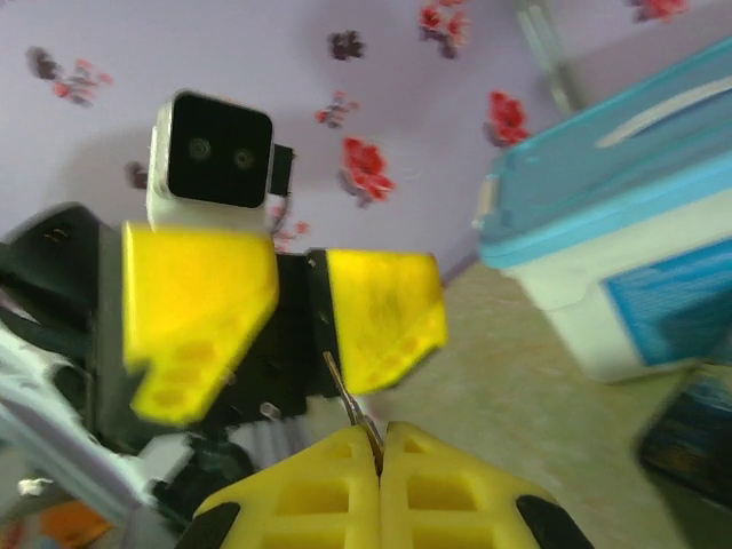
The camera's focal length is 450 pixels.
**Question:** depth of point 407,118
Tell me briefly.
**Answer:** 74.5 cm, roughly.

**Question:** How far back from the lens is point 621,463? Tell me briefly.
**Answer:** Roughly 33.5 cm from the viewpoint.

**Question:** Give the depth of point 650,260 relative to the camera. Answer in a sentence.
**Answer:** The depth is 31.3 cm.

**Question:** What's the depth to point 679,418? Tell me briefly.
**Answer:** Around 24.8 cm.

